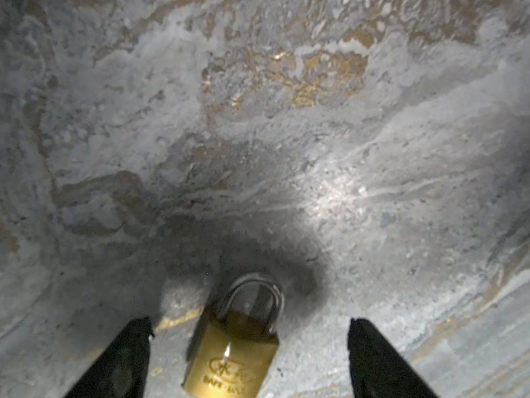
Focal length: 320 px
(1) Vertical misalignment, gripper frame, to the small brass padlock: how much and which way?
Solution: Down 1 centimetre.
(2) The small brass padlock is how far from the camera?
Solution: 10 centimetres.
